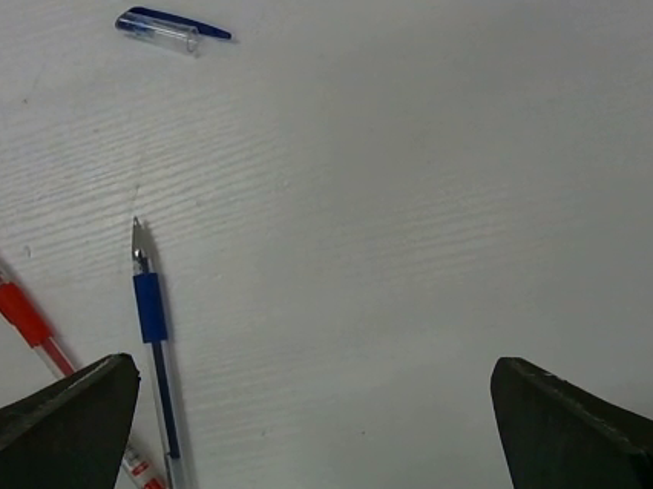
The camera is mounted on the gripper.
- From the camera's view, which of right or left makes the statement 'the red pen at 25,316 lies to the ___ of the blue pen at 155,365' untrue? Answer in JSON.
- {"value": "right"}
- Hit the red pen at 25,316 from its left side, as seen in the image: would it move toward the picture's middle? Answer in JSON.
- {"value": "yes"}
